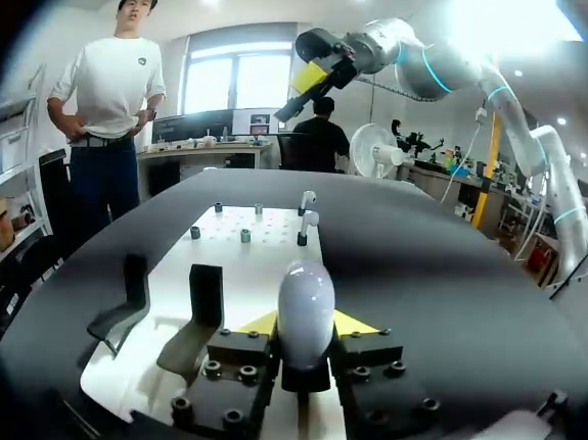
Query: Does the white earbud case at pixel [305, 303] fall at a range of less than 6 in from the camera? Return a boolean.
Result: True
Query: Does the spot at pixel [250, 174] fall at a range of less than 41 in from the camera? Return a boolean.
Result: True
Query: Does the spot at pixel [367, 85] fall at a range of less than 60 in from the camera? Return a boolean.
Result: False
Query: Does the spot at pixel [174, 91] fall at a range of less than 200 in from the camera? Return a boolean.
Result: True
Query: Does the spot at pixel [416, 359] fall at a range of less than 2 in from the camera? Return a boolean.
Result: False
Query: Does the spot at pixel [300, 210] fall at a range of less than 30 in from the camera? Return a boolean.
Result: True
